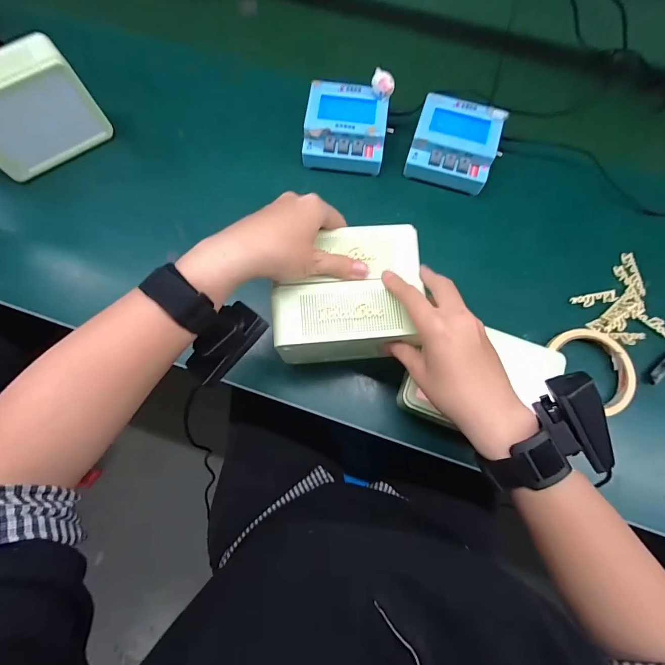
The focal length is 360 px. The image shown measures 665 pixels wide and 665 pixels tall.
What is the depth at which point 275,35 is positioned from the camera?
612 mm

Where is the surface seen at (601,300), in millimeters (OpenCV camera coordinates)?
(316, -38, 417)

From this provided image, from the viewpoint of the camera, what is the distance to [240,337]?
11.52 inches

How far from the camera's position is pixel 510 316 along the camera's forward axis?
1.407 ft

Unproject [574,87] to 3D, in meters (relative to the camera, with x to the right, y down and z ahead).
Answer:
(0.364, -0.369, 0.535)

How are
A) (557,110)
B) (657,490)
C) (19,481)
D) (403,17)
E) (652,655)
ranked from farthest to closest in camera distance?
(403,17) → (557,110) → (657,490) → (652,655) → (19,481)

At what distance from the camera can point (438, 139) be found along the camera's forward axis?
1.433ft

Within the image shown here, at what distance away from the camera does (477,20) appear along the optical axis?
567 mm

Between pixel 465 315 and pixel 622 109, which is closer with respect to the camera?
pixel 465 315

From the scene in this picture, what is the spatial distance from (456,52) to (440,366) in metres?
0.591

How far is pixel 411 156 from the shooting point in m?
0.448

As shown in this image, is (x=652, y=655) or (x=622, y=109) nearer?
(x=652, y=655)

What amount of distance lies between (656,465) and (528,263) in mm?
254

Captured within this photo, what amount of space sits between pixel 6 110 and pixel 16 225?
0.511 feet

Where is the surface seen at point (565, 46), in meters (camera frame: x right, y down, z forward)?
(0.340, -0.417, 0.518)

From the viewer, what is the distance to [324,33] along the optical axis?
617 mm

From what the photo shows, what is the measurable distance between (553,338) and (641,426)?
0.405 feet

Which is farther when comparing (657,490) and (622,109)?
(622,109)

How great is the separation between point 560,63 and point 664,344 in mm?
441

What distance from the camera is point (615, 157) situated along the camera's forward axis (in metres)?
0.519

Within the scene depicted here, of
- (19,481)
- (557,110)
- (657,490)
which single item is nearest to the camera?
(19,481)

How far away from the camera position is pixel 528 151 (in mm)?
473
